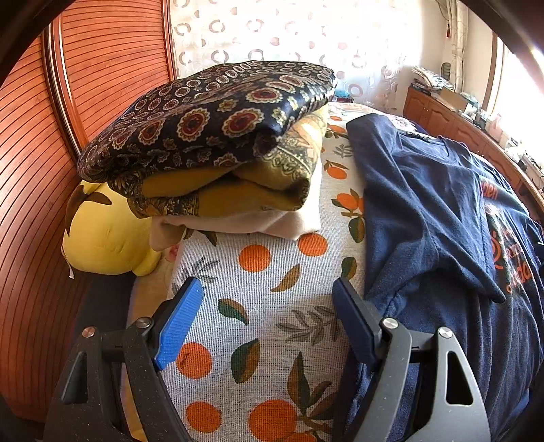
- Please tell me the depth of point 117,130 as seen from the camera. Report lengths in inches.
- 4.4 inches
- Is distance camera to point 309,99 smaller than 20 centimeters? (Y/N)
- Y
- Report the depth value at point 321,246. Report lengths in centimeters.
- 13.5 centimeters
